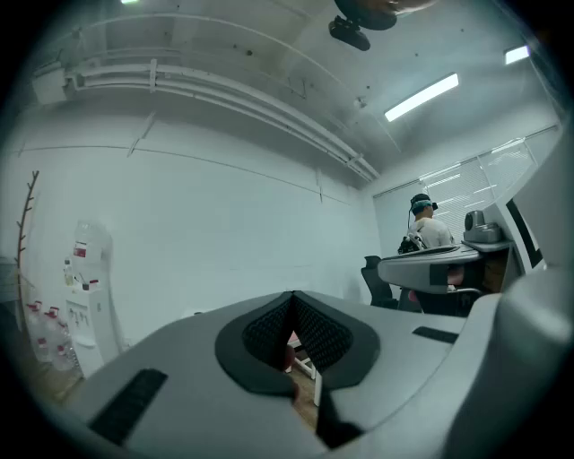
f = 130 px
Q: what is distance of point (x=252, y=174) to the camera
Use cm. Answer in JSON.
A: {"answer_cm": 142.6}
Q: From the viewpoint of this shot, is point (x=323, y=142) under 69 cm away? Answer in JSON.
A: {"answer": false}
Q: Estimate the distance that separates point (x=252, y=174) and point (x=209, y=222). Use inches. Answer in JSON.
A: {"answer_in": 27.9}
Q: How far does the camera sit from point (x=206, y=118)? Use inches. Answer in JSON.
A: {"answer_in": 48.0}
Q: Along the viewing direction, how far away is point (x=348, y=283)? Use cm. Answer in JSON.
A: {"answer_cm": 193.6}
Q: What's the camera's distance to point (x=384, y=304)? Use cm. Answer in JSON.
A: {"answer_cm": 120.6}
